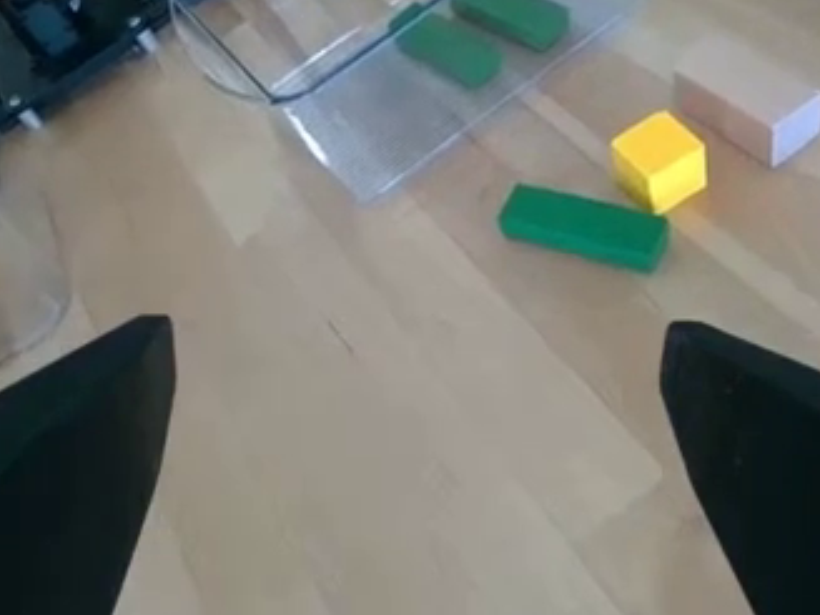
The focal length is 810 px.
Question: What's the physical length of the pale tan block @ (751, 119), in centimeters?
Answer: Approximately 7.0 cm.

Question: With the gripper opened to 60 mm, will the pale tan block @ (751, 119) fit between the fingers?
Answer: Yes.

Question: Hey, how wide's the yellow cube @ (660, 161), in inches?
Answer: Approximately 1.6 in.

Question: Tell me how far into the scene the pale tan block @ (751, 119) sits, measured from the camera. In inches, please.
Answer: Approximately 14.1 in.

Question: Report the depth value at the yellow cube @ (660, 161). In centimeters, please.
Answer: Approximately 36.0 cm.

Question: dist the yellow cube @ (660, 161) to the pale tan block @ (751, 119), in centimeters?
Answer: Approximately 4.5 cm.

